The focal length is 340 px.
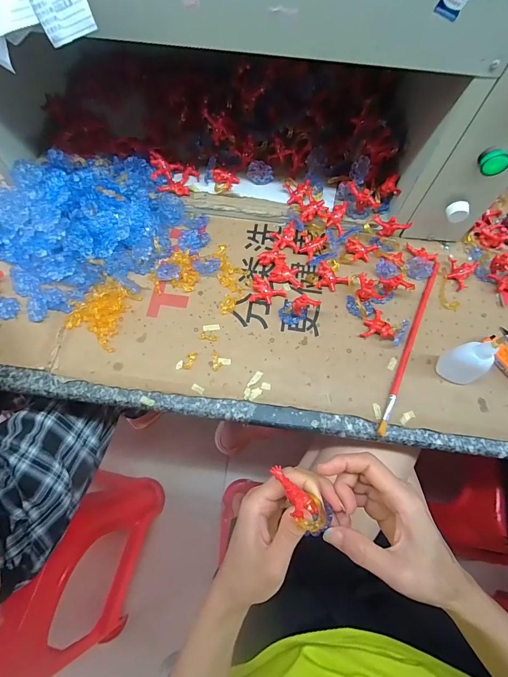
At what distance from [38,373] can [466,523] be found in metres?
0.835

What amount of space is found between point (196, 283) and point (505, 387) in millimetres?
416

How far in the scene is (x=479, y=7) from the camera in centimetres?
26.1

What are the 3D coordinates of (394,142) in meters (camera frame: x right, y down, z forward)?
(0.184, -0.258, 0.443)

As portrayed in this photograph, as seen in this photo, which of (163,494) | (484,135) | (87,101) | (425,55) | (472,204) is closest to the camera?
(425,55)

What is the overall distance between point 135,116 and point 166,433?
836 mm

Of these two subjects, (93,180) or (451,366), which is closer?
(451,366)

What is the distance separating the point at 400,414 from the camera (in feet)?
1.321

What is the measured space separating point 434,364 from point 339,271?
0.176 m

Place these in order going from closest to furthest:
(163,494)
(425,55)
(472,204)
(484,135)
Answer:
1. (425,55)
2. (484,135)
3. (472,204)
4. (163,494)

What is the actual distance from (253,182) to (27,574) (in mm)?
657

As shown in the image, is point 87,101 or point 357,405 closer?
point 357,405

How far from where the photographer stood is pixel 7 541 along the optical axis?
44.5 cm

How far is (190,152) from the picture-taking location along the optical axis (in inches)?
20.68

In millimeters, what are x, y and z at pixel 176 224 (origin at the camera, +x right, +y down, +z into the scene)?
(-116, -170, 501)

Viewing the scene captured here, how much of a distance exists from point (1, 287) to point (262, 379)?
373 mm

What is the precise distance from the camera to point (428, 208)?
17.81 inches

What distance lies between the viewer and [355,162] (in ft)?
1.556

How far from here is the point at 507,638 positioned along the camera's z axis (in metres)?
0.257

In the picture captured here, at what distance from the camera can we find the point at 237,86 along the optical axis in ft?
1.725

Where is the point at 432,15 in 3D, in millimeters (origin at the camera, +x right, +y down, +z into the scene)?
(142, -258, 268)

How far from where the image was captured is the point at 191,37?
0.296 m
